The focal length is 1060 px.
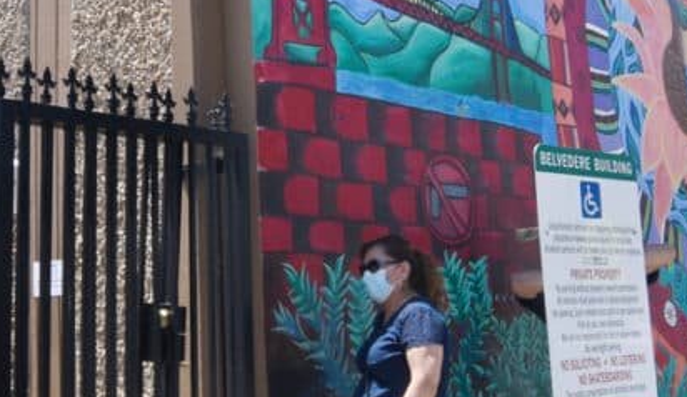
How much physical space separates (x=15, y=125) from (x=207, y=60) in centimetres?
128

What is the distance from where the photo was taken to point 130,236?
404 centimetres

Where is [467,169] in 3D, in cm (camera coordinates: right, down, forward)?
(70, -17, 622)

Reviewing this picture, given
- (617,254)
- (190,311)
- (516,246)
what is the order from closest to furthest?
(617,254) → (190,311) → (516,246)

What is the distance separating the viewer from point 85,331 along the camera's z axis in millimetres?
3918

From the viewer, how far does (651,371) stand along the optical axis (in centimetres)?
361

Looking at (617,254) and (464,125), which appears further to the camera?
(464,125)

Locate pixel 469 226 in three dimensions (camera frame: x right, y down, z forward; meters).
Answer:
(0.70, 0.16, 6.17)

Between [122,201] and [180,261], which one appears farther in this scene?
[122,201]

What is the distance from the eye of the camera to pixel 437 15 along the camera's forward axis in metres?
6.24

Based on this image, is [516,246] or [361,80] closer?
[361,80]

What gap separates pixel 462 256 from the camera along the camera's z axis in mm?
6063

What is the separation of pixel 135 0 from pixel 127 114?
2.63 meters

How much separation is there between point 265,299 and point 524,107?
2.70 metres

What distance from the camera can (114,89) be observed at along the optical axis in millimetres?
3983

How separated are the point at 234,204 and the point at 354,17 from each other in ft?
5.11

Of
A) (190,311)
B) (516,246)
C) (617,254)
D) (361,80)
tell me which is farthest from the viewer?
(516,246)

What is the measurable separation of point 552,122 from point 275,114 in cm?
264

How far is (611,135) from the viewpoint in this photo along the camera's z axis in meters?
7.63

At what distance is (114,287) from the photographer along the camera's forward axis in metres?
3.98

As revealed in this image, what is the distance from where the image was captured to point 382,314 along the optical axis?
4544 mm

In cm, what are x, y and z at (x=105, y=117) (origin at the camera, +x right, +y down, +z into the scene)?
(-91, -31, 398)

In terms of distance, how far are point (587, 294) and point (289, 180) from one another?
6.38 feet
